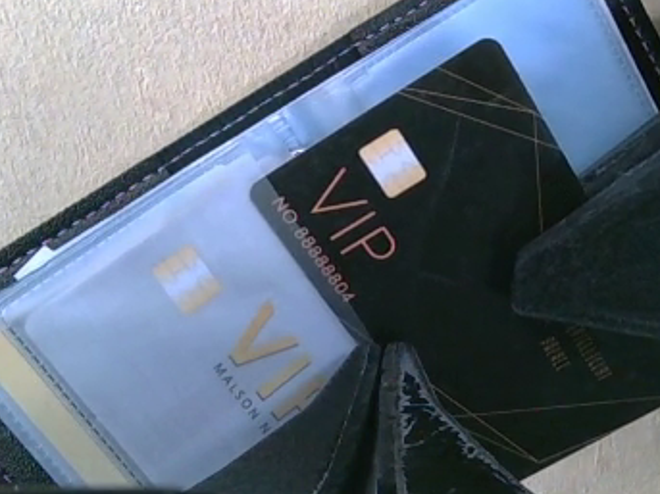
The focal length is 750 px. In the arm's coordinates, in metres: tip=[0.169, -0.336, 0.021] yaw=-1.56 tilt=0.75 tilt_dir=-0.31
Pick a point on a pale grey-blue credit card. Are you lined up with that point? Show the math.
Pale grey-blue credit card: pixel (181, 346)
Where the gripper would land, going straight down: (367, 346)
Gap right in the picture ≈ -0.037 m
Gap up in the picture ≈ 0.005 m
Picture right, in the arm's axes = (cos(yaw), sin(yaw)) = (cos(-1.56), sin(-1.56)) = (0.011, -1.000)
Picture up, in the arm's axes = (-sin(yaw), cos(yaw)) = (1.000, 0.011)
Move = gap right × picture right + gap up × picture up = -0.037 × (0.011, -1.000) + 0.005 × (1.000, 0.011) = (0.005, 0.037) m
New position = tip + move = (0.169, -0.336) + (0.005, 0.037) = (0.174, -0.299) m
Length of the move = √(0.005² + 0.037²) = 0.037 m
Lined up (within 0.02 m)? 0.037 ≥ 0.02, so no
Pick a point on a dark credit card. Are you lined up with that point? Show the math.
Dark credit card: pixel (430, 239)
Where the gripper would land, going straight down: (367, 346)
Gap right in the picture ≈ 0.009 m
Gap up in the picture ≈ 0.024 m
Picture right, in the arm's axes = (cos(yaw), sin(yaw)) = (cos(-1.56), sin(-1.56)) = (0.011, -1.000)
Picture up, in the arm's axes = (-sin(yaw), cos(yaw)) = (1.000, 0.011)
Move = gap right × picture right + gap up × picture up = 0.009 × (0.011, -1.000) + 0.024 × (1.000, 0.011) = (0.024, -0.009) m
New position = tip + move = (0.169, -0.336) + (0.024, -0.009) = (0.193, -0.345) m
Length of the move = √(0.024² + (-0.009)²) = 0.026 m
Lined up (within 0.02 m)? 0.026 ≥ 0.02, so no
